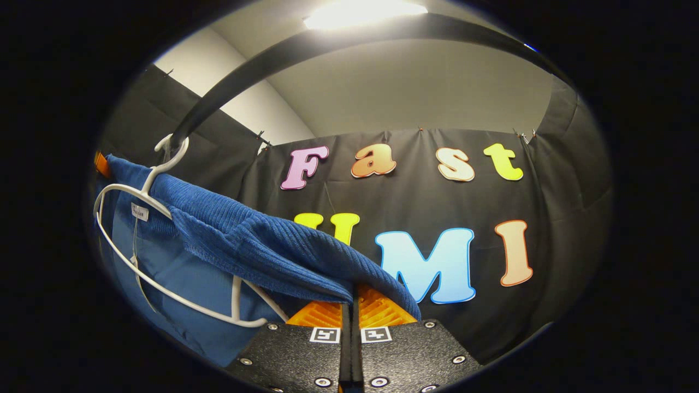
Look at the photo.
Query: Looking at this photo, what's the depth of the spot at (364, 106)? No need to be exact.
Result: The depth is 191 centimeters.
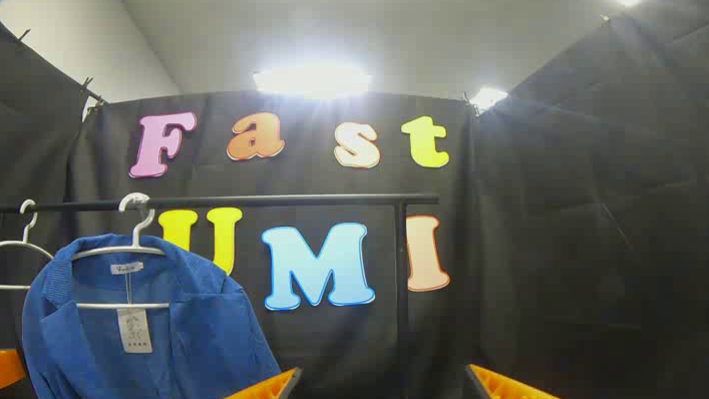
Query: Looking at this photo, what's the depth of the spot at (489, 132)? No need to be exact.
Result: The depth is 130 centimeters.
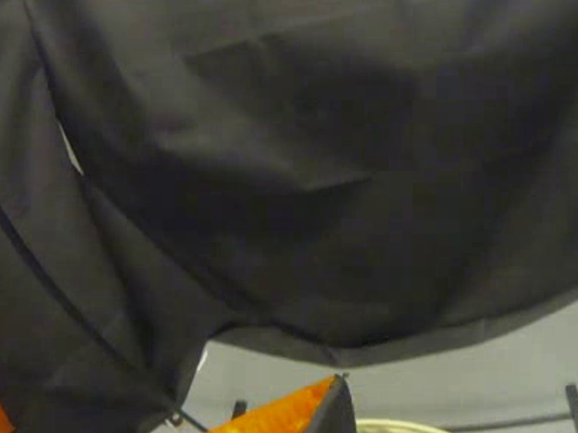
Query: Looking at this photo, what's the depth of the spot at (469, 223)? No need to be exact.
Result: The depth is 119 centimeters.
